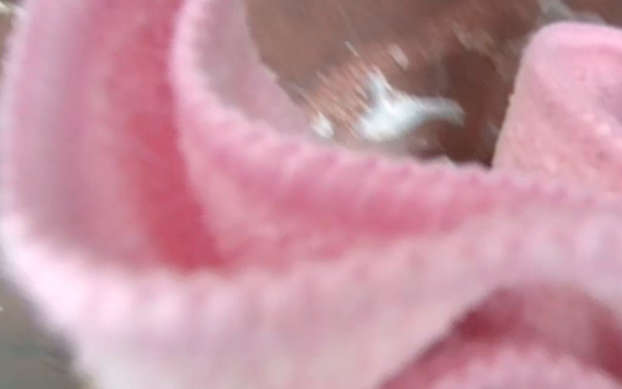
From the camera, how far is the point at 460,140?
11.6 centimetres

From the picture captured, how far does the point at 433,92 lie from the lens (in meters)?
0.11

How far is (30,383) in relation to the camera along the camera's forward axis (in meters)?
0.21

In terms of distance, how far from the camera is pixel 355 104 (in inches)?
4.85

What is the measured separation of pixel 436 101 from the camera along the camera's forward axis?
11.5 centimetres

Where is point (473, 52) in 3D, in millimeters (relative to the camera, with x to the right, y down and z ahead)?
(36, -29, 107)

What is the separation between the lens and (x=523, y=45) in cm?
10.2

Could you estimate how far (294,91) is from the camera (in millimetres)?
128

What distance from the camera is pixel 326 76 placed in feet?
0.41

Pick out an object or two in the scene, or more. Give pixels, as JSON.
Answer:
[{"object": "pink cloth", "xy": [433, 253]}]

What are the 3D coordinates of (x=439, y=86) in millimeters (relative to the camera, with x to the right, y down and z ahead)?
(30, -23, 113)
